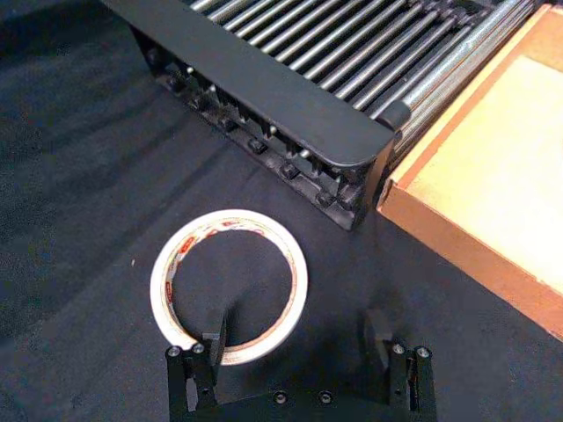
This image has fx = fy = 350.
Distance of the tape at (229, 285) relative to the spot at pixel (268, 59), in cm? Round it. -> 13 centimeters
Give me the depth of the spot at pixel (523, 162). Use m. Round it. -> 0.24 meters
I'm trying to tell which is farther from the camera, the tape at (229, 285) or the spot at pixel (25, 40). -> The spot at pixel (25, 40)
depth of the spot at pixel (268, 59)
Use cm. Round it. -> 17 centimeters
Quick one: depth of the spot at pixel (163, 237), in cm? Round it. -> 23 centimeters
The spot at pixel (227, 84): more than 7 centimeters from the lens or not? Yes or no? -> Yes
